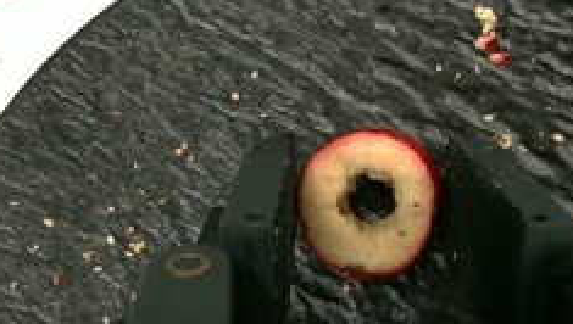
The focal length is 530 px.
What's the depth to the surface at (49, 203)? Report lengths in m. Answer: around 0.133 m
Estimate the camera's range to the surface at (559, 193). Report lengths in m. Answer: around 0.104 m
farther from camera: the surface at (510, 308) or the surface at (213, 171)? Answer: the surface at (213, 171)
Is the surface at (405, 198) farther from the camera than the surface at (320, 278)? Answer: no
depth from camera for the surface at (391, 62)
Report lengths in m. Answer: around 0.114 m
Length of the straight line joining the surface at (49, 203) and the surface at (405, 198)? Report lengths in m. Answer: around 0.091 m
